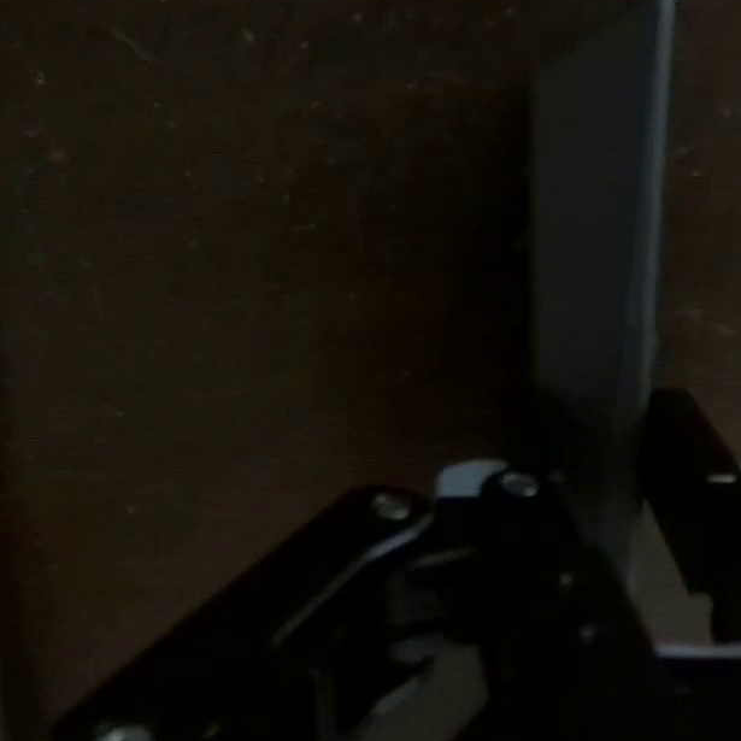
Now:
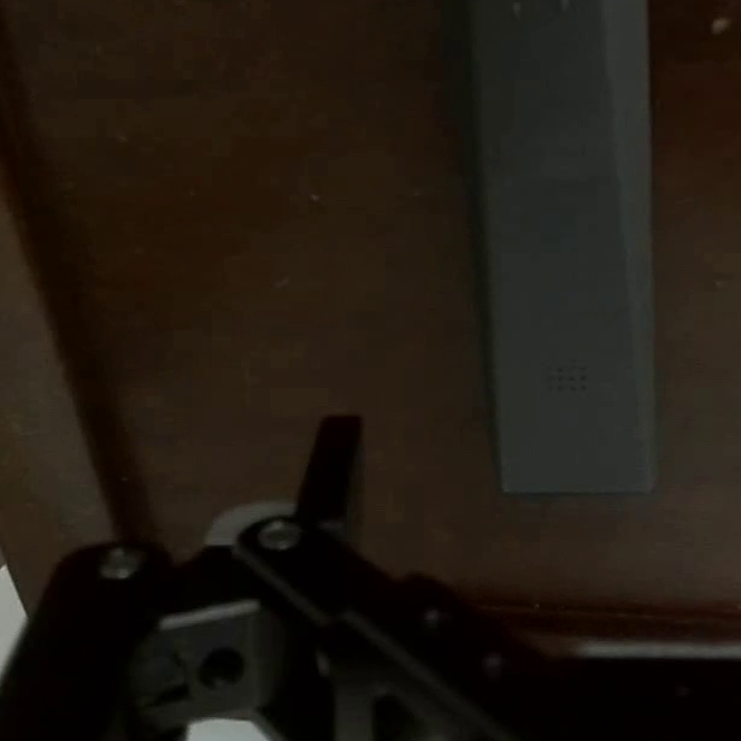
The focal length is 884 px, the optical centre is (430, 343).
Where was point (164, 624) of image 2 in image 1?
on the gripper
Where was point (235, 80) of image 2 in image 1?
[276, 444]
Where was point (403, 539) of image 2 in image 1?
out of view
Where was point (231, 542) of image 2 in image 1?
on the gripper
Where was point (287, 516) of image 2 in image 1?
on the gripper
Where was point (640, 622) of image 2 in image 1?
out of view
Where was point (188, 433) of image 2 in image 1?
out of view
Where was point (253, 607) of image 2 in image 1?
on the gripper
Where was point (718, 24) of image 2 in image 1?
out of view
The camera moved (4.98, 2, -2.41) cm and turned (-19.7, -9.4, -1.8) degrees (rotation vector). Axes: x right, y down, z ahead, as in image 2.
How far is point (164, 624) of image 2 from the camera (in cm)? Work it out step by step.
Match in image 1: it moves with the camera, so can't triangulate
Depth ≈ 10.3 cm
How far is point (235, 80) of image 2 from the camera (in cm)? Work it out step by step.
Match in image 1: (276, 444)
Lens distortion: small
With the camera's turn undone = (276, 444) rotated by (19.7, 9.4, 1.8) degrees = (424, 133)
Shift in x = 424 - 235 = 189 px
Pixels from centre = 424 - 430 = -6 px
Depth = (focal length * move right - pixels from centre * move ahead) / shift = (884 * 4.98 - (-6) * (-2.41)) / 189 = (4402.32 - 14.46) / 189 = 4387.86 / 189 = 23.2 cm
